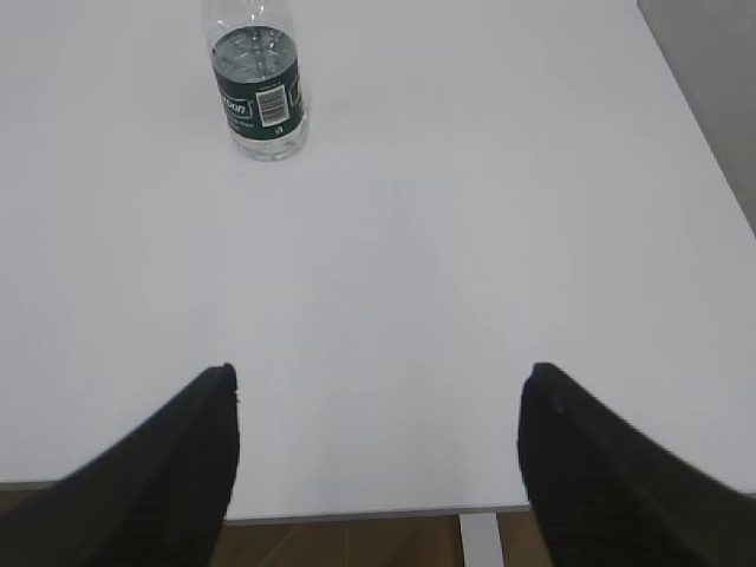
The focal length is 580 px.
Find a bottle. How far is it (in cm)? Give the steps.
Pixel: (258, 89)
Opposite edges: (216, 84), (299, 69)
Apparent size = sqrt((299 - 216)**2 + (84 - 69)**2) = 84 px
Real size ~ 5.7 cm
Depth = focal length * real size / apparent size = 580 * 5.7 / 84 = 39.4 cm
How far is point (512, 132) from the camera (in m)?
0.47
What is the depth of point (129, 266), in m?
0.40
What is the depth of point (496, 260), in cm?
40.3
